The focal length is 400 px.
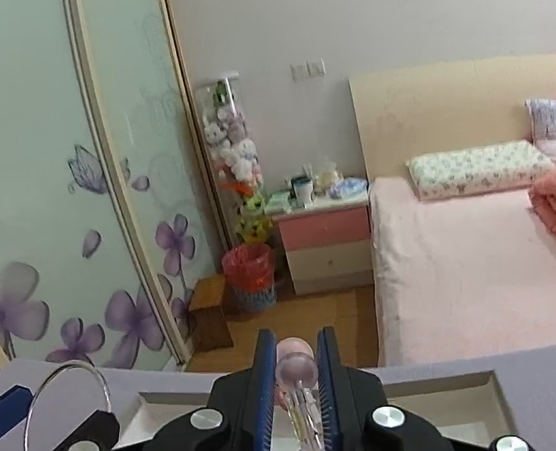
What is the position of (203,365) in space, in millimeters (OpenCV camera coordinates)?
(-332, 618, 1688)

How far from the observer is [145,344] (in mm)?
1518

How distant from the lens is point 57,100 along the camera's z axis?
121.9cm

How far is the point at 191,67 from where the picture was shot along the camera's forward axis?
2.161m

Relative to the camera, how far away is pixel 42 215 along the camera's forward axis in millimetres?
1111

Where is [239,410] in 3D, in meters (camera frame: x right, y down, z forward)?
(-0.009, 0.040, 0.080)

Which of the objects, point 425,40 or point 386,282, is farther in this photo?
point 425,40

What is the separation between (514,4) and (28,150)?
2.352 meters

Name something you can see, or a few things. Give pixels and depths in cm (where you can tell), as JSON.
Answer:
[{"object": "bed", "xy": [526, 260], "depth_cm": 101.3}, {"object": "bangle", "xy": [98, 377]}, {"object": "tray", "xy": [486, 397], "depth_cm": 26.5}]

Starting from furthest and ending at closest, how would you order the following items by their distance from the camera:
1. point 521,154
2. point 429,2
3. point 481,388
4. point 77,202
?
point 429,2 > point 521,154 > point 77,202 > point 481,388

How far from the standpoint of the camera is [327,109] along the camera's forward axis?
2.097 meters

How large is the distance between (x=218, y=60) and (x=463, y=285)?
1778 millimetres

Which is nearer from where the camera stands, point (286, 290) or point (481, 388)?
point (481, 388)

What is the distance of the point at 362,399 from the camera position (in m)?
0.083

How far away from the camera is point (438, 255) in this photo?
46.81 inches

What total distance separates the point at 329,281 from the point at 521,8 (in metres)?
1.853

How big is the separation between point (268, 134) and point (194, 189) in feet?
1.666

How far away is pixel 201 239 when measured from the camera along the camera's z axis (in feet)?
7.044
